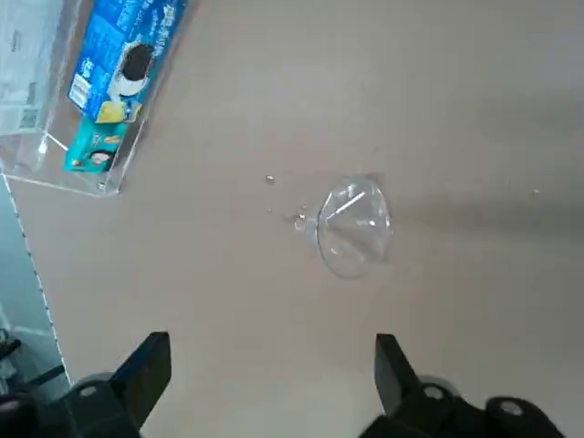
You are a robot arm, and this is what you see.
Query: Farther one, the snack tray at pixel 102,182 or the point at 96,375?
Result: the point at 96,375
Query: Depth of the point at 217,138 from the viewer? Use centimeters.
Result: roughly 46.5 centimeters
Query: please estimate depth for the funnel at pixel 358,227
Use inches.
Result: roughly 17.2 inches
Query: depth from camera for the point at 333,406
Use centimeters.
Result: roughly 54.1 centimeters
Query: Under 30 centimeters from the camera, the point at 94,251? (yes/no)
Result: no
